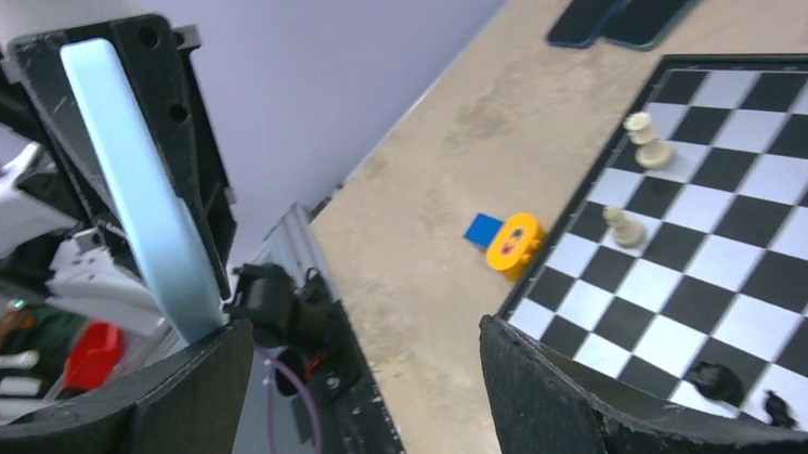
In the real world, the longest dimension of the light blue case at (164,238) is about 8 centimeters.
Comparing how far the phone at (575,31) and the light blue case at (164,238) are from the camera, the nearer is the light blue case.
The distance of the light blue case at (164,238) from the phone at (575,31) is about 60 centimeters.
